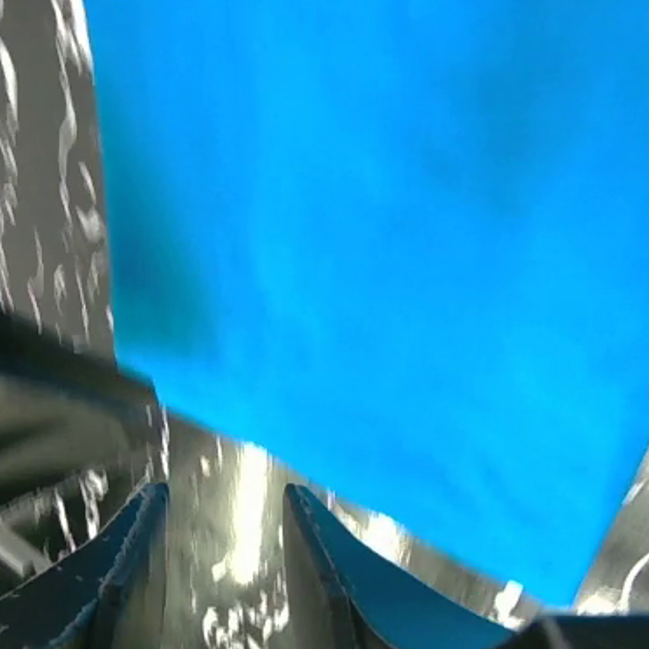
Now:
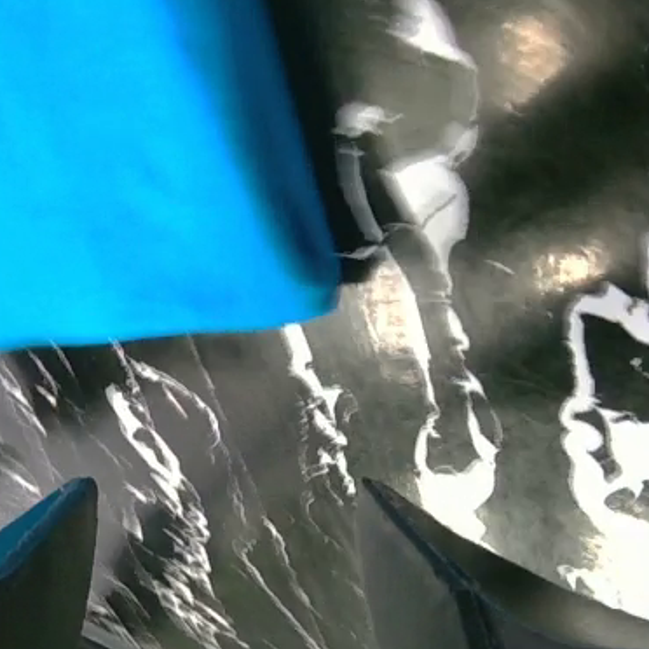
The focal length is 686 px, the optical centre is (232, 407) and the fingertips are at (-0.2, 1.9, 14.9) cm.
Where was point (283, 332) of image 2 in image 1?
[503, 587]
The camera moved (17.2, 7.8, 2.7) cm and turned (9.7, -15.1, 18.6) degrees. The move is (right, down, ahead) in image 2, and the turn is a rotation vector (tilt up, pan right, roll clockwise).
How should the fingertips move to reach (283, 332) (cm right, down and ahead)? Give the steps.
Same point in image 1: (503, 587)
Lens distortion: small
Corrected for the turn = (503, 587) rotated by (-9.7, 15.1, -18.6) degrees = (843, 606)
Disparity in x = 843 - 283 = 560 px
Pixels from centre = 843 - 232 = 611 px
Depth = (focal length * move right - pixels from centre * move ahead) / disparity = (686 * 17.2 - 611 * 2.7) / 560 = (11799.2 - 1649.7) / 560 = 10149.5 / 560 = 18.1 cm
Right of the camera = (x - centre x) * depth / focal length = (283 - 232) * 18.1 / 686 = 1.3 cm
Down from the camera = (y - centre y) * depth / focal length = (332 - 407) * 18.1 / 686 = -2.0 cm
Offset = (right, down, depth) - fingertips = (1.3, -2.0, 18.1) - (-0.2, 1.9, 14.9) = (1.5, -3.9, 3.2) cm
Would closing now pinch that exact spot? no
